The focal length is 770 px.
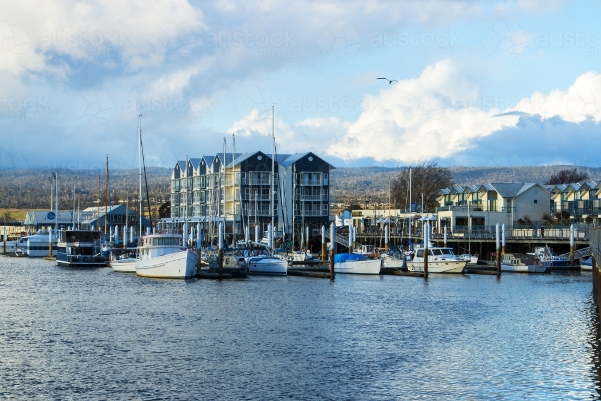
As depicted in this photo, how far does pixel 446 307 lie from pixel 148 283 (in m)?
26.8

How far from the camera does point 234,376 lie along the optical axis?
2786 cm

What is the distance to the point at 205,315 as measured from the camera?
141 feet

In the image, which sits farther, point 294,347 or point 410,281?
point 410,281

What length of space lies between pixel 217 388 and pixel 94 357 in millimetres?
7298

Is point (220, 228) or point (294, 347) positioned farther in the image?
point (220, 228)

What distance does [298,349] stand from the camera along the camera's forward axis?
32969 mm

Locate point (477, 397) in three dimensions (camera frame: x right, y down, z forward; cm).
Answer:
(570, 635, 2470)

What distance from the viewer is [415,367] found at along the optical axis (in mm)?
29359

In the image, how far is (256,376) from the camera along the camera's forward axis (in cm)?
2786

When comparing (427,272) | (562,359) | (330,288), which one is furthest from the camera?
(427,272)

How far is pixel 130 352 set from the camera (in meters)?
31.8

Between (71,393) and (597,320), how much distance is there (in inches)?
1159

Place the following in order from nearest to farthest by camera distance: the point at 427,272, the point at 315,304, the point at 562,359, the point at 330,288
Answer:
the point at 562,359, the point at 315,304, the point at 330,288, the point at 427,272

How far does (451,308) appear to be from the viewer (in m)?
47.3

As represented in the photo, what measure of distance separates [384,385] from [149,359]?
969cm

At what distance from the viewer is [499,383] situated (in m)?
26.6

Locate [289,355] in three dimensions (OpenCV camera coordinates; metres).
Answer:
(-0.46, 6.40, 31.77)

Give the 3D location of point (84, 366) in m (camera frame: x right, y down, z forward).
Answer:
(-8.23, 6.32, 29.20)

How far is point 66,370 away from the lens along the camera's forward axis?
2855 cm

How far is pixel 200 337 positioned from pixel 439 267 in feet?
146

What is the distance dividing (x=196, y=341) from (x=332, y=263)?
34.5 meters

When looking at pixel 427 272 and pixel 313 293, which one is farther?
pixel 427 272
